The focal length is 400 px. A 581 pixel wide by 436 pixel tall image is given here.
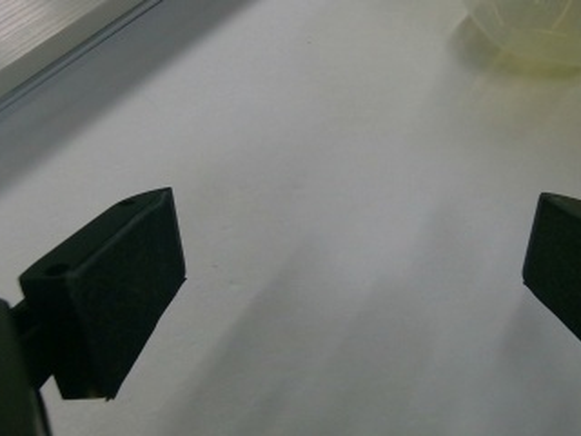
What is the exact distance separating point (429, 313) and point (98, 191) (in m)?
0.132

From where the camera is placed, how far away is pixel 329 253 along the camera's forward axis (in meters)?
0.136

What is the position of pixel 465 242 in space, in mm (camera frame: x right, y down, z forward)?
(60, 8, 131)

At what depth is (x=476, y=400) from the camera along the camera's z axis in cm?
10.8

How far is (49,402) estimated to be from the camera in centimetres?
12.1

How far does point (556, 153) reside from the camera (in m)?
0.143

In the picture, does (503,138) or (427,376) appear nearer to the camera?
(427,376)

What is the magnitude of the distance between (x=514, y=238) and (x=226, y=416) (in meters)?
0.109

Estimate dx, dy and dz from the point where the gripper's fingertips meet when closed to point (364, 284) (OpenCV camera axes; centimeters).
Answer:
(0.4, 2.0, 1.9)

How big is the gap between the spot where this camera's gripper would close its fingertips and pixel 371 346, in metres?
0.039

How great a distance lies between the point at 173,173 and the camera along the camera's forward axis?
0.161 m

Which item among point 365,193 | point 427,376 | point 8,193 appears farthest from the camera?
point 8,193

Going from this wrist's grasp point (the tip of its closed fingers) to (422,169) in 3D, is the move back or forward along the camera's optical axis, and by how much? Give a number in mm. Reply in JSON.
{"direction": "forward", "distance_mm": 37}

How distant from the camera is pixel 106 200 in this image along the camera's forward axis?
159 millimetres

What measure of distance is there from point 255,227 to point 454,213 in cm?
7.2

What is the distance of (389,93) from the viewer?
16.8 cm

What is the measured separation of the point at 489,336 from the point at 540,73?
0.397ft

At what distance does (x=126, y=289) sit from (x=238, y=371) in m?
0.058

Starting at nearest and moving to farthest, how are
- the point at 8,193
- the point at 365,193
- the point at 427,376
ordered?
the point at 427,376
the point at 365,193
the point at 8,193

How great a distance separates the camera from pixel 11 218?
161 millimetres

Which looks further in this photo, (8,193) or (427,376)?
(8,193)

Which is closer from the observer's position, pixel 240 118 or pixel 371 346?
pixel 371 346

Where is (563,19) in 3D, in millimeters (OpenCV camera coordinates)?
(130, -95, 176)

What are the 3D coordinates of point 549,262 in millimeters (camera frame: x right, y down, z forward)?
(54, 9, 77)

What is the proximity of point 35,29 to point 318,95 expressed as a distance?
0.137 meters

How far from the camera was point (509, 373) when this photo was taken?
0.359ft

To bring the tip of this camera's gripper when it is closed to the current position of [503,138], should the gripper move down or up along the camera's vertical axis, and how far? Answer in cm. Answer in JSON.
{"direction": "up", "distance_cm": 3.3}
